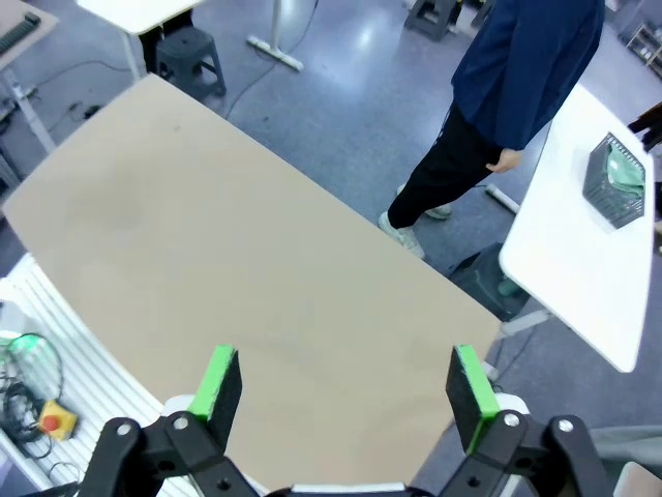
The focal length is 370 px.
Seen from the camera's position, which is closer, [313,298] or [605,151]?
[313,298]

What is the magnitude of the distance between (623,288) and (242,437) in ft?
3.874

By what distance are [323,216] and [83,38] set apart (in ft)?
9.607

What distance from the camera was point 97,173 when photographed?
80.4 cm

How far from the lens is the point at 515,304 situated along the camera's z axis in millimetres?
1384

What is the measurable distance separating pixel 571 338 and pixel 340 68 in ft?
7.406

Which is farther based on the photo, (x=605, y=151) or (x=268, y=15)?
(x=268, y=15)

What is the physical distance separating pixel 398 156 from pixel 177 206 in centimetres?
156.9

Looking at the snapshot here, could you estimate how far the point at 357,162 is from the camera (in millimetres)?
2046

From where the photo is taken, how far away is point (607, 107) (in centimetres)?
294.6

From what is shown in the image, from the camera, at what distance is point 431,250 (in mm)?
1908

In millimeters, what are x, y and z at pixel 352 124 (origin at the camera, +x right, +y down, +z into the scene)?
(113, -789, 2153)

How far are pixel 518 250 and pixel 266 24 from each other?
2.531 metres

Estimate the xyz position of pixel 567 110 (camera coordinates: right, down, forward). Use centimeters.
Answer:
(95.8, -60.0, 124.5)

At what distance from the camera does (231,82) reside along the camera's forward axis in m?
2.150

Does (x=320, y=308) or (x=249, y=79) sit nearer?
(x=320, y=308)

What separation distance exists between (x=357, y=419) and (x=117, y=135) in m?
0.915

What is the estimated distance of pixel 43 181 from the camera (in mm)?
769

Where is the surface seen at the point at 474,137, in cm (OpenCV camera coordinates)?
(45.0, -38.2, 110.3)

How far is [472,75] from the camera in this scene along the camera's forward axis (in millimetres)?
977

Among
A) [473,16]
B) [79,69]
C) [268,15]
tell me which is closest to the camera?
[79,69]

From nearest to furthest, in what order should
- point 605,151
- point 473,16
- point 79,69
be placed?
point 605,151
point 79,69
point 473,16

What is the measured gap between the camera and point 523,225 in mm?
963
